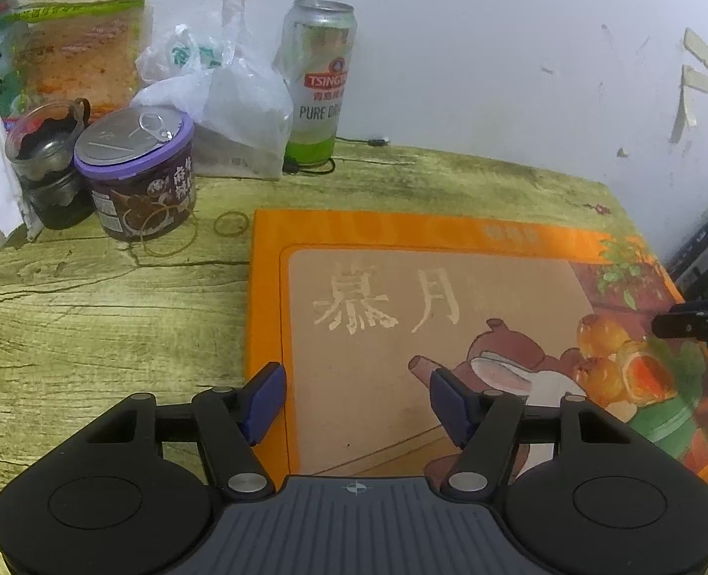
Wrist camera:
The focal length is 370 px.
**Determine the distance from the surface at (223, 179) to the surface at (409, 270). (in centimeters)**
21.3 cm.

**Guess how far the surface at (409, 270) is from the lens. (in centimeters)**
22.1 cm.

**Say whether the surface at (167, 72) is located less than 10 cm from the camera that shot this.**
Nope.

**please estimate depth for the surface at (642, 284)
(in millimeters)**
268 mm.

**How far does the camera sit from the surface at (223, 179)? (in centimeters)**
33.1 cm.

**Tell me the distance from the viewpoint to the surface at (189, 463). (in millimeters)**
173 mm.

